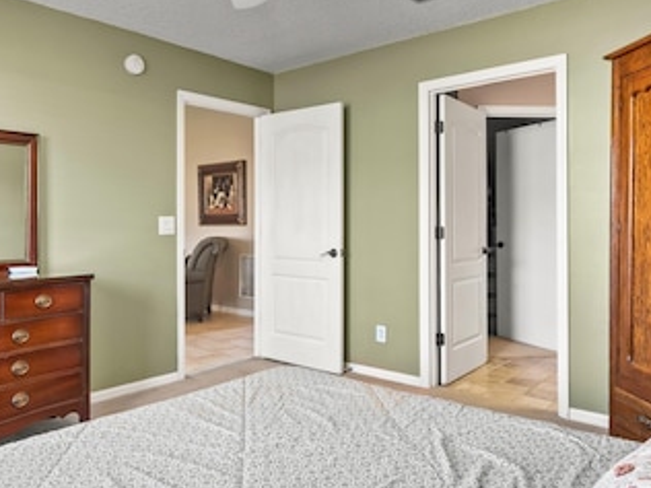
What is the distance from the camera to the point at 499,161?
5681 mm

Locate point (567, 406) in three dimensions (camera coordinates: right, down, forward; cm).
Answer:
(142, 95, 341)

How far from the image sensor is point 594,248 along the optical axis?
3.27 metres

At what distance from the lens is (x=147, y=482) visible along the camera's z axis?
1.26 m

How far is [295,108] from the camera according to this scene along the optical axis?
460 cm

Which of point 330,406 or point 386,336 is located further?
point 386,336

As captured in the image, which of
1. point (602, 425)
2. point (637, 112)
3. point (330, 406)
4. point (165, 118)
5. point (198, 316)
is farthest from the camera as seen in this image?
point (198, 316)

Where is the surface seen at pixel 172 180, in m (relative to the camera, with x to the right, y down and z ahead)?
(-1.11, -0.46, 3.93)

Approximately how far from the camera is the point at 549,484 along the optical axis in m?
1.29

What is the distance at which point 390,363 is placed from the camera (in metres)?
4.14

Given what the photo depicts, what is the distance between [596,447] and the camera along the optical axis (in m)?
1.50

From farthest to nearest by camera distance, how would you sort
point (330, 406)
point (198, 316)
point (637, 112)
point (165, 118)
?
point (198, 316), point (165, 118), point (637, 112), point (330, 406)

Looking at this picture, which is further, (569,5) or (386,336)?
(386,336)

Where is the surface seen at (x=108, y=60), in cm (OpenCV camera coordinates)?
(-142, -120, 354)

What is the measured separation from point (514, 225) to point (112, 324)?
3847 millimetres

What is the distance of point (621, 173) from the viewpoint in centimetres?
262

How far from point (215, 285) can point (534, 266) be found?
13.0 feet

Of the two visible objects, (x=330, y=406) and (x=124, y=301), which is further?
(x=124, y=301)

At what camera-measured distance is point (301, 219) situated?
443 cm

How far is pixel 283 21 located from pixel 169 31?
0.79 m

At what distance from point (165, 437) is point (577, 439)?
43.9 inches

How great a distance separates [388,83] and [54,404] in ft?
9.85

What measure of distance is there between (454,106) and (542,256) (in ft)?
6.61
